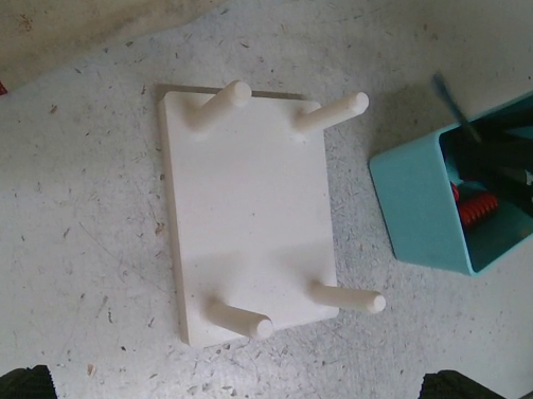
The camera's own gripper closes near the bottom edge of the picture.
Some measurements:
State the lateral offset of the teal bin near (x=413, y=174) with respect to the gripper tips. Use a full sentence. For the fingers to line up with the teal bin near (x=413, y=174), the hand should shift 0.126 m right.
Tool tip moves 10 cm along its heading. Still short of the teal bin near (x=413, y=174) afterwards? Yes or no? yes
